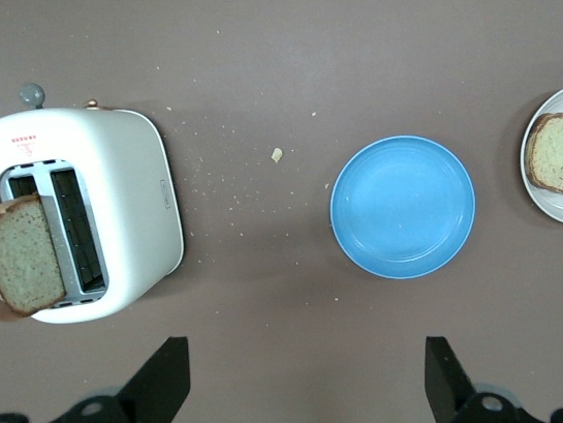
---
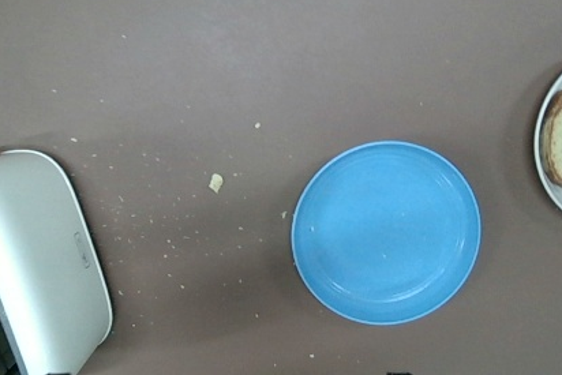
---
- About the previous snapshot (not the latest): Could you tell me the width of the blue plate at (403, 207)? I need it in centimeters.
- 20.2 centimetres
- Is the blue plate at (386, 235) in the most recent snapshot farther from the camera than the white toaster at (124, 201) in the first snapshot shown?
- yes
